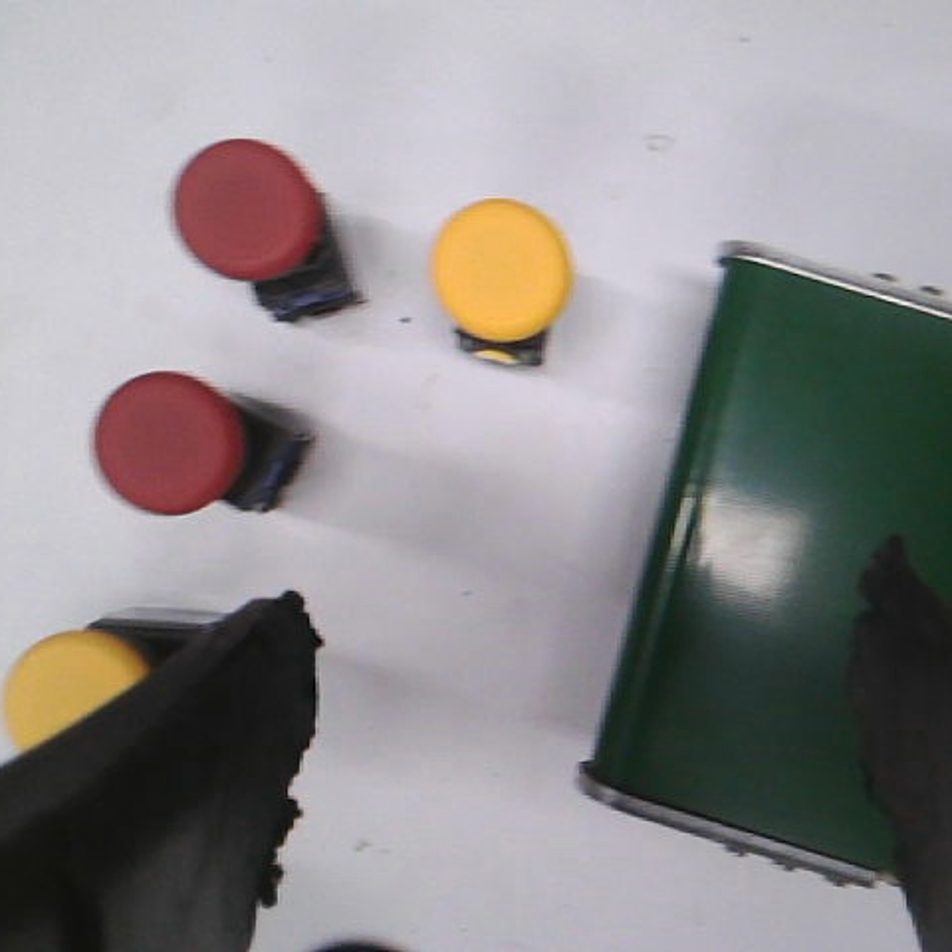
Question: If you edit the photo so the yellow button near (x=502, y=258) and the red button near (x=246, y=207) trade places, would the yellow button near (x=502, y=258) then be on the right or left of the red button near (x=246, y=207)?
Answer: left

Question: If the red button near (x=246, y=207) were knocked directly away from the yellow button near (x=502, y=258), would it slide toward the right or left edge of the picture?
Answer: left

